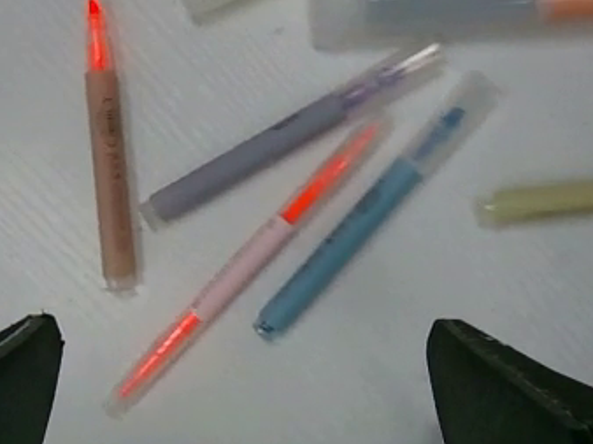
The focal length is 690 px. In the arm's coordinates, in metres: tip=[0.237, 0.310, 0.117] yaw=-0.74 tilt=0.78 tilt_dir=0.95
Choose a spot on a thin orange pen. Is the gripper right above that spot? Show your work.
Thin orange pen: pixel (258, 251)
Spot straight below the gripper: (278, 267)
Offset right in the image ~ -0.007 m
Offset up in the image ~ 0.007 m
Image right, in the arm's axes = (cos(yaw), sin(yaw)) = (cos(-0.74), sin(-0.74)) = (0.738, -0.674)
Image up, in the arm's axes = (-sin(yaw), cos(yaw)) = (0.674, 0.738)
Move = offset right * image right + offset up * image up = -0.007 * (0.738, -0.674) + 0.007 * (0.674, 0.738) = (0.000, 0.010) m
Target = tip + move = (0.237, 0.310) + (0.000, 0.010) = (0.237, 0.320) m
Length of the move = sqrt(0.000**2 + 0.010**2) = 0.010 m
Lined up (within 0.02 m)? 0.010 < 0.02, so yes
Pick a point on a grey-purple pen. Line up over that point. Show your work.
Grey-purple pen: pixel (404, 71)
Spot straight below the gripper: (278, 267)
Offset right in the image ~ 0.044 m
Offset up in the image ~ 0.070 m
Image right, in the arm's axes = (cos(yaw), sin(yaw)) = (cos(-0.74), sin(-0.74)) = (0.738, -0.674)
Image up, in the arm's axes = (-sin(yaw), cos(yaw)) = (0.674, 0.738)
Move = offset right * image right + offset up * image up = 0.044 * (0.738, -0.674) + 0.070 * (0.674, 0.738) = (0.080, 0.022) m
Target = tip + move = (0.237, 0.310) + (0.080, 0.022) = (0.317, 0.332) m
Length of the move = sqrt(0.080**2 + 0.022**2) = 0.083 m
Lined up before the move (within 0.02 m)? 0.083 >= 0.02, so no
